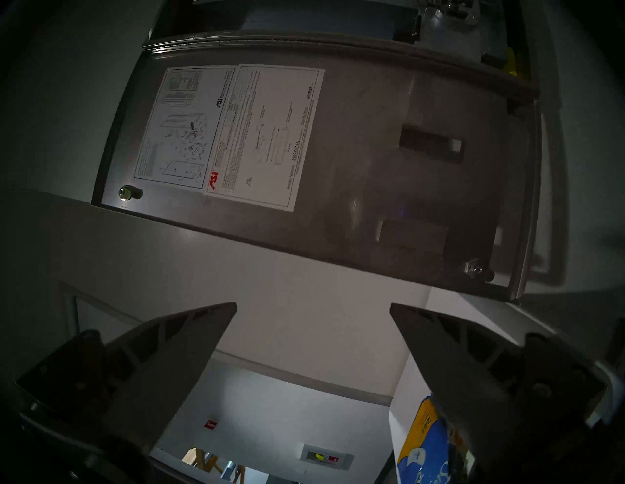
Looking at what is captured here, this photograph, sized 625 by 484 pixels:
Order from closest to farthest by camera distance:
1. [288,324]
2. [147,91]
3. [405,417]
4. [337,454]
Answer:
[147,91], [405,417], [288,324], [337,454]

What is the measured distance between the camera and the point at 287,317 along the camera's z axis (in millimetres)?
700

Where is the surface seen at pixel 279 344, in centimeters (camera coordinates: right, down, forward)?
(-9.9, 31.1, 71.1)

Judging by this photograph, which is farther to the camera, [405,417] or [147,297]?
[147,297]

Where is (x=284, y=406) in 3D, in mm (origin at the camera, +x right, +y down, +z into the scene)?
(-315, 1877, 2552)

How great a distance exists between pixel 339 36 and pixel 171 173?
0.31 m

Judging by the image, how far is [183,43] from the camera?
1.072 feet

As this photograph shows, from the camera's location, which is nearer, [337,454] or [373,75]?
[373,75]

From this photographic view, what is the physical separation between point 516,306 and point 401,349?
1.429ft

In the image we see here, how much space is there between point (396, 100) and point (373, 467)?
3.86 metres

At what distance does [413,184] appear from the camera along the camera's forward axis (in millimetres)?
293

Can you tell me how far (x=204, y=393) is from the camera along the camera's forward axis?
268.7 cm

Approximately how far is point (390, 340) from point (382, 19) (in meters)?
0.75

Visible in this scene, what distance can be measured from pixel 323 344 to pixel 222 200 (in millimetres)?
539

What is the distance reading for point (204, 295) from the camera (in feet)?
2.42

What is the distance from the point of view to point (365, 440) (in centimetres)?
250.2

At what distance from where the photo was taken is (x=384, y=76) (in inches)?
11.82

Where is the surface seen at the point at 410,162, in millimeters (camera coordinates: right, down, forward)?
(126, -103, 294)

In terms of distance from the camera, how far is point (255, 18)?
39.9 cm

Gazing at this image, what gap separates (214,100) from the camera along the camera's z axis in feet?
1.08

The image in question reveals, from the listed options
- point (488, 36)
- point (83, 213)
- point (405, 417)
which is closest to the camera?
point (488, 36)

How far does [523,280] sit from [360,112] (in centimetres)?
30.9
